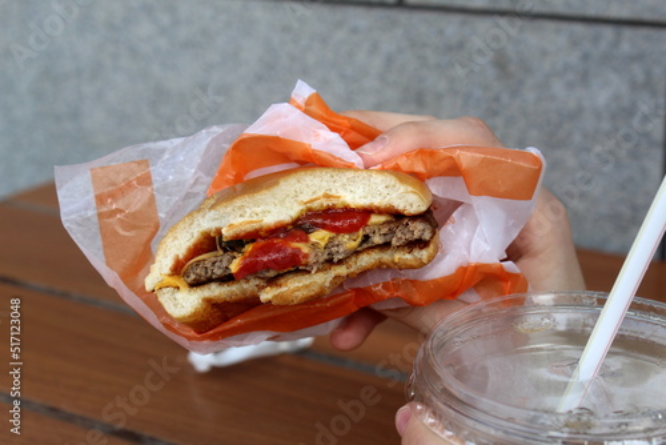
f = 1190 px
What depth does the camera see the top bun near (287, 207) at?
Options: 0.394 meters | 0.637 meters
0.394 meters
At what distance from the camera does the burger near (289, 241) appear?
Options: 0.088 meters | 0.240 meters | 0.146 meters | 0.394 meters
0.394 meters
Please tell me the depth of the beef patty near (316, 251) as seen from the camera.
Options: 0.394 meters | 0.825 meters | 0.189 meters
0.394 meters
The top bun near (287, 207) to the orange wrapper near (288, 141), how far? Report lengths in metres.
0.026 meters
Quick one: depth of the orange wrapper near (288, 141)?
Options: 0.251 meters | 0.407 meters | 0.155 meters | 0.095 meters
0.407 meters
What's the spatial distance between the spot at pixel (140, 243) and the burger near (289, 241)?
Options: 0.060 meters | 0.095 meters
0.060 meters
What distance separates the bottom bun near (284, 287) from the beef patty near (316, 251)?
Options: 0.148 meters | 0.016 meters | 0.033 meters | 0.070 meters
0.016 meters
